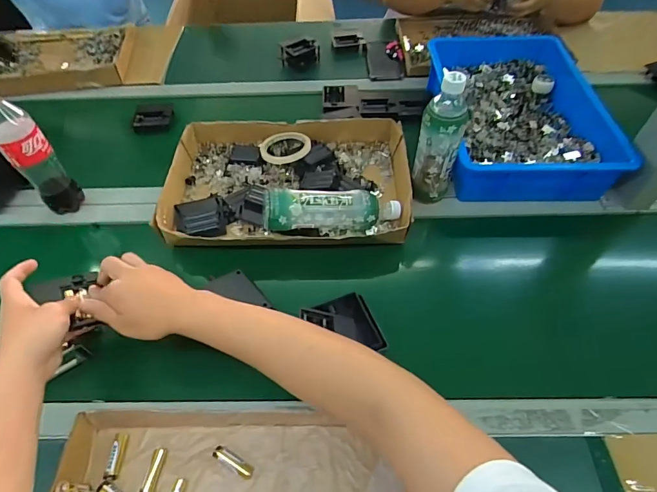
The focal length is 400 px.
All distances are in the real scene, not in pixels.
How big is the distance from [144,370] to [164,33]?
0.96 m

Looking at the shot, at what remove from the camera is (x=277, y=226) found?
59.6 cm

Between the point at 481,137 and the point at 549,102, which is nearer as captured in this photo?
the point at 481,137

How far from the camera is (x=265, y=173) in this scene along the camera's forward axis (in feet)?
2.43

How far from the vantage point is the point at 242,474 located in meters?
0.44

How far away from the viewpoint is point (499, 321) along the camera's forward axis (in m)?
1.05

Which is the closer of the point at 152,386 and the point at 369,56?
the point at 152,386

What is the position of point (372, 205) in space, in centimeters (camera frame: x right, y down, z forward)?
(6.7, -6.4, 62.0)

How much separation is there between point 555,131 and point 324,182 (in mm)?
450

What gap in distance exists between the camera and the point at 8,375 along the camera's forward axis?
384 mm

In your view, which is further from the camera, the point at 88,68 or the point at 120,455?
the point at 88,68

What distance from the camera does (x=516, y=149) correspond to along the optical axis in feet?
2.42

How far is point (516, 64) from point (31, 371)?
1018 mm

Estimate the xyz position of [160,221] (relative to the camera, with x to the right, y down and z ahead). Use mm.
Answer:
(-267, -40, 627)

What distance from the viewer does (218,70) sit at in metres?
1.15

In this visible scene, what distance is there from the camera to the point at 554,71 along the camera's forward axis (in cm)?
86.2

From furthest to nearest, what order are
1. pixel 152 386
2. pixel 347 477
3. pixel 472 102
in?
1. pixel 472 102
2. pixel 152 386
3. pixel 347 477

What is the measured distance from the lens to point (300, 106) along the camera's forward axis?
89.5cm

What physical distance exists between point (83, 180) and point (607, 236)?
4.800 feet

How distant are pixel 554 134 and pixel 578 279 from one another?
0.28 meters

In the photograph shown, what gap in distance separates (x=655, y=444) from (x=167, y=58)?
1.23 meters

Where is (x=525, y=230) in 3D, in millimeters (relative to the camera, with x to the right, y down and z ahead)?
(461, -36, 945)

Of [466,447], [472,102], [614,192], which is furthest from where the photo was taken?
[472,102]
